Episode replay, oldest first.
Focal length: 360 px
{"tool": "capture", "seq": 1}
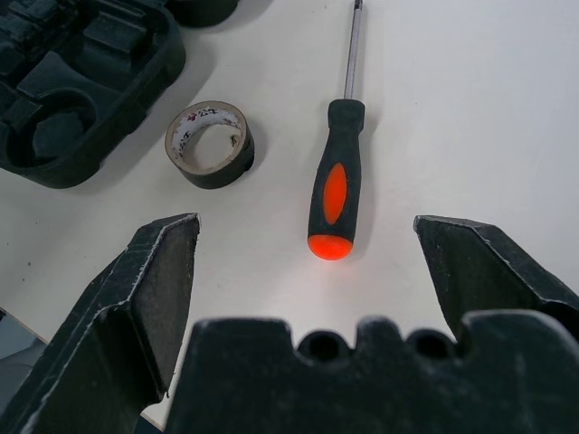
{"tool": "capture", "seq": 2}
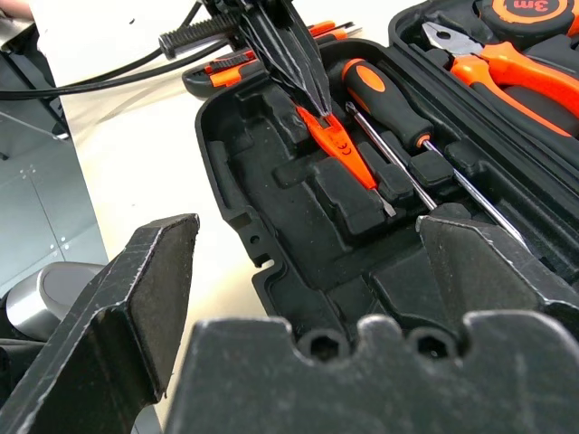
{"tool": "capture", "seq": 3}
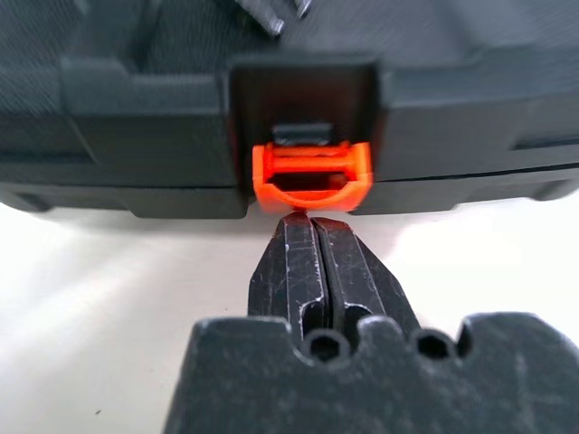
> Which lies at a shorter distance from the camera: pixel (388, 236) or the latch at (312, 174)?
Looks like the latch at (312, 174).
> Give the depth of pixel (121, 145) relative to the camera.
Its depth is about 3.1 inches.
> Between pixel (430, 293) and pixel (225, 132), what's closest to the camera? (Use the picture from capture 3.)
It's pixel (225, 132).
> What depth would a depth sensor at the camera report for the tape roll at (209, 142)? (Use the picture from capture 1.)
Roughly 9.2 inches.
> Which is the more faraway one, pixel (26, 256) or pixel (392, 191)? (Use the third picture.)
Farther: pixel (26, 256)
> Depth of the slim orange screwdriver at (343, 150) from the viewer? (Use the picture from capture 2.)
Around 8.4 inches.
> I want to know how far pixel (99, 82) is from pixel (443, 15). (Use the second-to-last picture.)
I get 11.4 inches.
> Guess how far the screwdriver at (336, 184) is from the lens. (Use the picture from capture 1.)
Maybe 7.7 inches.
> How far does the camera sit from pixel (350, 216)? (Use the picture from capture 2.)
Around 7.3 inches.
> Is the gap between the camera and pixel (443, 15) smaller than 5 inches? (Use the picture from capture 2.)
No
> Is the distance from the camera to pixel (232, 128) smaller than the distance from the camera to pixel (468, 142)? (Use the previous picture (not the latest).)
No
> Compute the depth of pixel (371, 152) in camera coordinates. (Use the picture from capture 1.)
Roughly 8.6 inches.
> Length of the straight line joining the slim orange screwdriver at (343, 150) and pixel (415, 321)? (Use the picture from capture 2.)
About 4.1 inches, straight-line.
